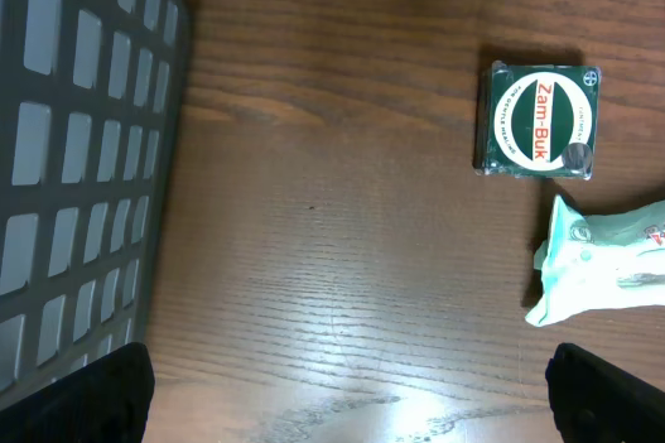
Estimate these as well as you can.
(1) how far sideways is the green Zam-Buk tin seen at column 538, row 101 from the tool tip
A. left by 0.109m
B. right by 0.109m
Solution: B
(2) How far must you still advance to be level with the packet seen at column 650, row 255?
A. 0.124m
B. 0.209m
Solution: A
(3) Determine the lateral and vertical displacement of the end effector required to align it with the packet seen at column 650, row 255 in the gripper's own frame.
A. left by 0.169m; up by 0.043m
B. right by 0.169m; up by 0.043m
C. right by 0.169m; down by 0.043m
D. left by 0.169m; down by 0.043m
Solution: C
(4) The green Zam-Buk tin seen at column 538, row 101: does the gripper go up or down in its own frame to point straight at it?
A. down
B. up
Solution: B
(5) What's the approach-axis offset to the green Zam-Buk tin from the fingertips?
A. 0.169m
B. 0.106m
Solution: A
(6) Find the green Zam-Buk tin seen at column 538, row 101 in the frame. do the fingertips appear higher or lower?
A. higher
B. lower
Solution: B
